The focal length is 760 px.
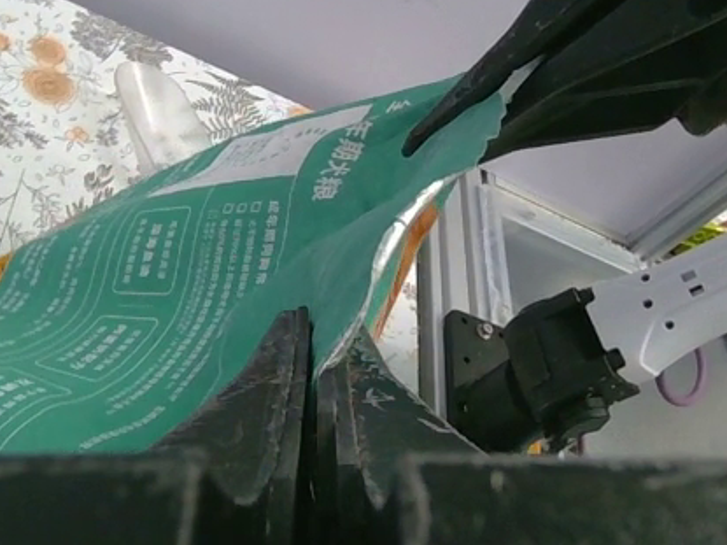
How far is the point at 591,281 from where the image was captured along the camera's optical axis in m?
0.82

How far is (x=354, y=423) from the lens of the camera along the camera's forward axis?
3.51 inches

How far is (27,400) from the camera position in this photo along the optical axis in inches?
7.66

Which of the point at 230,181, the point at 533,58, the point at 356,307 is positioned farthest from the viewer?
the point at 230,181

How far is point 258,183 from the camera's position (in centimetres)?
23.1

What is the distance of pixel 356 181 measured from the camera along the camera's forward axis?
0.21 metres

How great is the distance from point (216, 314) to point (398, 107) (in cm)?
7.9

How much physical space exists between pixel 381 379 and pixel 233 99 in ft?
2.03

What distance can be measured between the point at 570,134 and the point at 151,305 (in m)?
0.13

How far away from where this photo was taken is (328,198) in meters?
0.21

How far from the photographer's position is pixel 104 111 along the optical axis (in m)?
0.60

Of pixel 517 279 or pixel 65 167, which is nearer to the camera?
pixel 65 167

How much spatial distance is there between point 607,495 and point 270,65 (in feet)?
2.39

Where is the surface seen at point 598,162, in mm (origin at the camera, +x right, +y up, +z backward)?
(254, 120, -821)

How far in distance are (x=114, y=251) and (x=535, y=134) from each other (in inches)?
5.44

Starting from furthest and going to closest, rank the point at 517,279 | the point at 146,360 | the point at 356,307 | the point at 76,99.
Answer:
the point at 517,279 → the point at 76,99 → the point at 146,360 → the point at 356,307

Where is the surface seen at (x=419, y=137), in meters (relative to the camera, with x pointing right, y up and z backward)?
(0.015, 0.036, -0.198)

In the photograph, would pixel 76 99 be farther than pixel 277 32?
No

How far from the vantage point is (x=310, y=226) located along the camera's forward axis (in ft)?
0.70

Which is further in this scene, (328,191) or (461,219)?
(461,219)

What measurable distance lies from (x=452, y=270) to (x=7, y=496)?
682 mm

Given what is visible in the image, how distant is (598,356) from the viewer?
1.634 feet

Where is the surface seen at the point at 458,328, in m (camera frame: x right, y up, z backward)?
(0.080, -0.047, -0.651)
